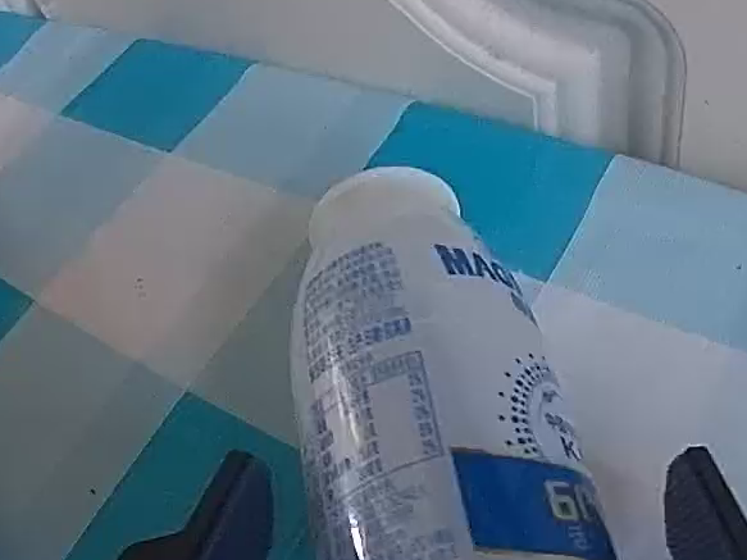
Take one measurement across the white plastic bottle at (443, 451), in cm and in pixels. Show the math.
Real span ≈ 3.8 cm
Endpoints: (307, 490), (568, 416)
Apparent span = √((568 − 307)² + (490 − 416)²) = 271 px
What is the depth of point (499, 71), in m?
0.199
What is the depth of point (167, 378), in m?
0.160
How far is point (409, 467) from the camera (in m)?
0.098
